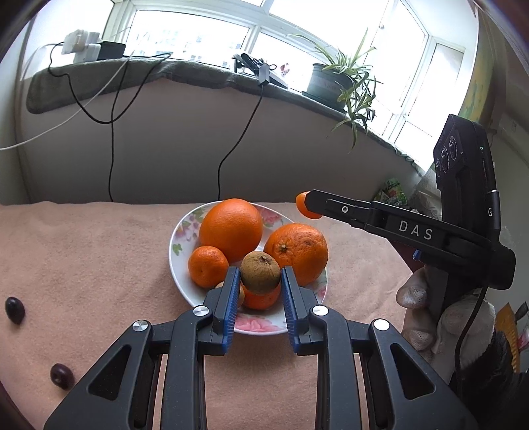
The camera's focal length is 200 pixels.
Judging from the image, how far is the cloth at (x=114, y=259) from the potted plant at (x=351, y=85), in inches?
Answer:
22 in
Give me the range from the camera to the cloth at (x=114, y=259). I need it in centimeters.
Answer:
18 cm
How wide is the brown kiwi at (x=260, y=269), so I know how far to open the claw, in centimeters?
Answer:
2 cm
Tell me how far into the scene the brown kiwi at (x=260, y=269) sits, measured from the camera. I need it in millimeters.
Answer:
113 mm
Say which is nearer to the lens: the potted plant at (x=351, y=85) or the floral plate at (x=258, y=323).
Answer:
the floral plate
